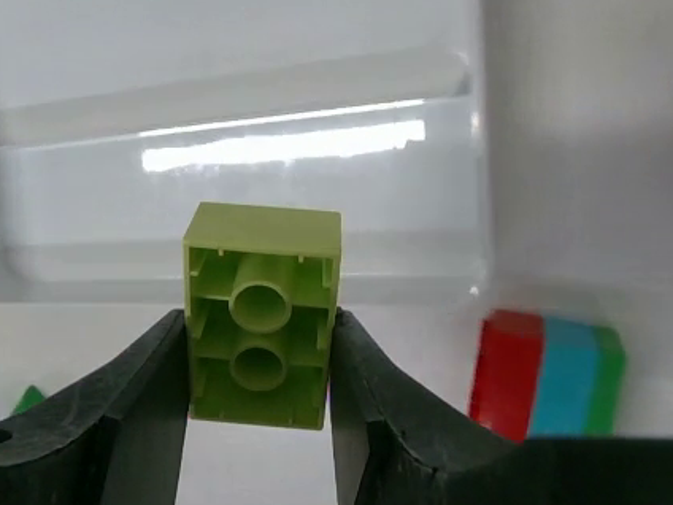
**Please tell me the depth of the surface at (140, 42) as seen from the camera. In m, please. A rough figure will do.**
0.29 m

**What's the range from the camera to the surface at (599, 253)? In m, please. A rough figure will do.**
0.26 m

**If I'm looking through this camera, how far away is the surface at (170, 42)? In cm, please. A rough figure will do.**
28 cm

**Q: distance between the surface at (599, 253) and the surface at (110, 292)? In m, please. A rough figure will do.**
0.24 m

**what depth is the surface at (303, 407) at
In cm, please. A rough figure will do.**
14 cm

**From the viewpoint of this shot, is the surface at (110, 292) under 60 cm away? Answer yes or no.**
Yes

